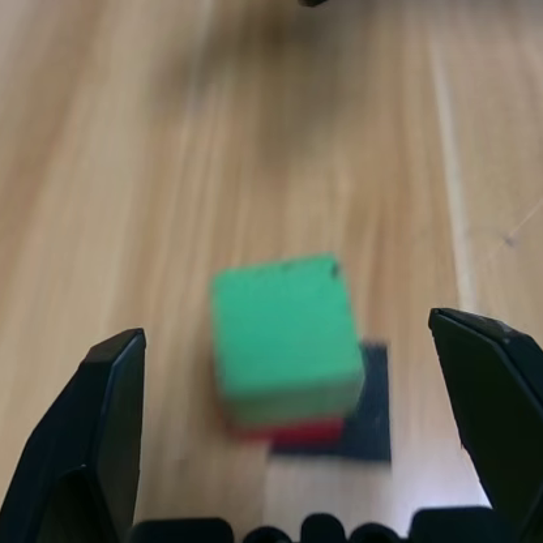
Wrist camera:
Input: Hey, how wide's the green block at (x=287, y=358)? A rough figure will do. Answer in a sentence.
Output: Width-wise, the green block at (x=287, y=358) comes in at 4 cm.
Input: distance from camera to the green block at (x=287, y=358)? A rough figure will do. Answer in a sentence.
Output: The green block at (x=287, y=358) appears at a camera distance of 15 cm.
